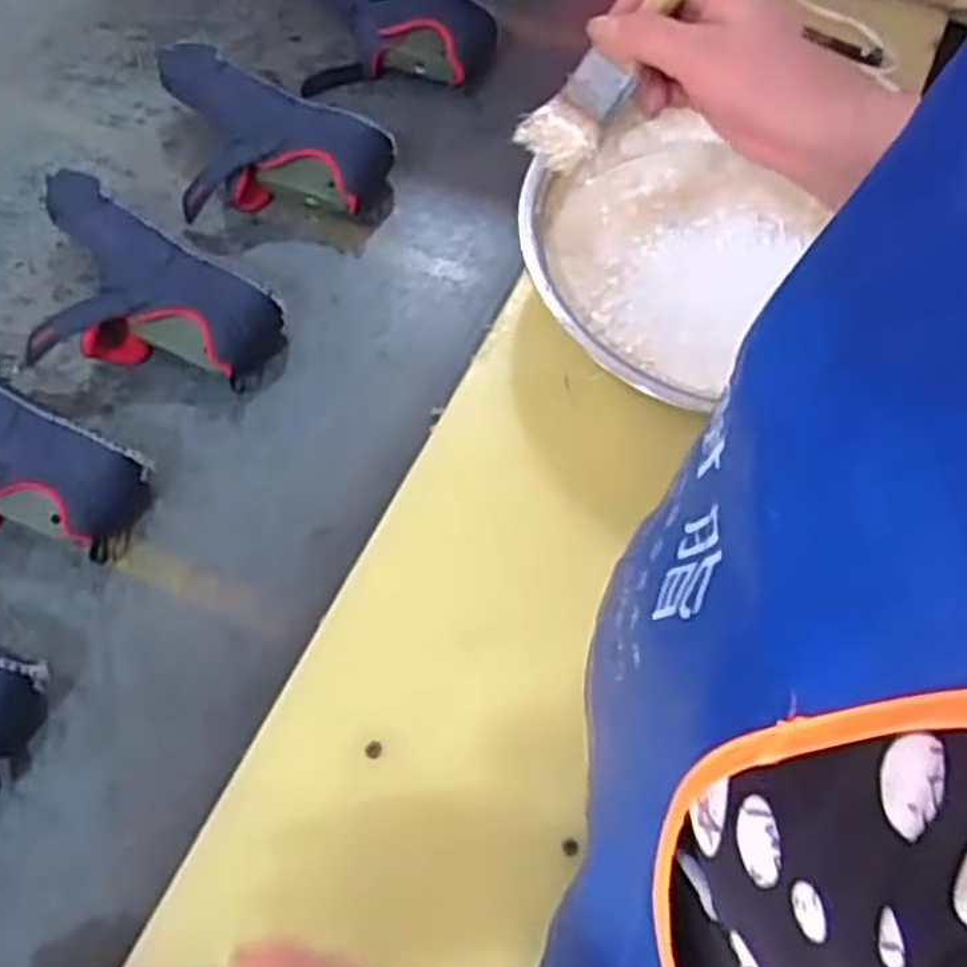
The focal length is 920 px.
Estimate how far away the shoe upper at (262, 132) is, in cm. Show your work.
Edge pixels: (184, 193), (387, 193)
Physical span ≈ 19.5 cm
Span in the image = 387 − 184 = 203 px
Distance = focal length × physical span ÷ span in the image = 920 × 19.5 ÷ 203 = 88.4 cm
